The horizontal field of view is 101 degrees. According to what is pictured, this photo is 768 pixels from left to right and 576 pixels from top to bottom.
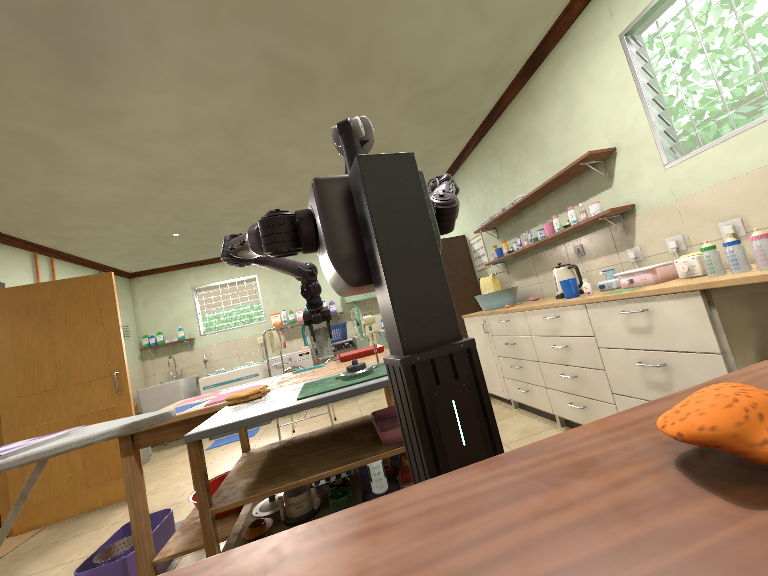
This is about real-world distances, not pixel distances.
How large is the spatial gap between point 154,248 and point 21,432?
2.264 meters

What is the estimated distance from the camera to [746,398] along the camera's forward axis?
19.2 centimetres

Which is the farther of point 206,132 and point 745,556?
point 206,132

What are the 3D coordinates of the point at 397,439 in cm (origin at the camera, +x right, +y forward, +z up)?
(4.7, 109.8, -52.7)

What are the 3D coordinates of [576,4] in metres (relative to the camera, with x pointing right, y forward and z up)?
(1.158, 1.897, 1.705)

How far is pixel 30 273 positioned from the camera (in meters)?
3.195

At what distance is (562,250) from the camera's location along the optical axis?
2.454 meters

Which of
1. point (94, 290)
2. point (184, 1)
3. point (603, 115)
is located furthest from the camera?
point (94, 290)

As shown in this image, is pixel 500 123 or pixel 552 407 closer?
pixel 552 407

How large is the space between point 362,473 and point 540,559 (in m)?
1.310

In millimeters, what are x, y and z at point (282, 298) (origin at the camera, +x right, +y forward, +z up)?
(-1673, 5198, -173)

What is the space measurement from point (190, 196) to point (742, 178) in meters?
3.860

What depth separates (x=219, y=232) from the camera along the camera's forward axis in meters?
4.092

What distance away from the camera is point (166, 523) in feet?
5.641

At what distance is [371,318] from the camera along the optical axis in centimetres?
346.1

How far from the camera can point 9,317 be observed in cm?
273.9

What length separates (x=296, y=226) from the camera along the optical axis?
29.76 inches

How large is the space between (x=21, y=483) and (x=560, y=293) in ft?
14.661

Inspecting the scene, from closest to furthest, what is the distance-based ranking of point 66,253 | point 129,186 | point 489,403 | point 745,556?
1. point 745,556
2. point 489,403
3. point 129,186
4. point 66,253

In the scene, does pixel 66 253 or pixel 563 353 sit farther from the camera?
pixel 66 253

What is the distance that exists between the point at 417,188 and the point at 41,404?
3.827 metres

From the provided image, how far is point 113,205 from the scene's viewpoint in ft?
9.527

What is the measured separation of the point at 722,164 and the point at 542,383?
153.2 centimetres
